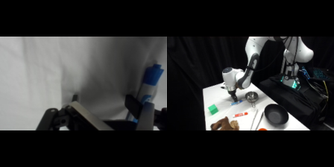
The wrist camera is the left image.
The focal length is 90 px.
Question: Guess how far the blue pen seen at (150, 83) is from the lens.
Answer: Looks like 5.0in.

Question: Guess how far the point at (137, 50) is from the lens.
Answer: Looks like 5.0in.

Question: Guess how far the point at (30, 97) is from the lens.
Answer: Looks like 7.0in.

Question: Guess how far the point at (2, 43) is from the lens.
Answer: Looks like 6.0in.

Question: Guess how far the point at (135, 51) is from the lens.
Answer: Looks like 5.0in.

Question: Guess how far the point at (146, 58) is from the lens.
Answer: Looks like 5.1in.

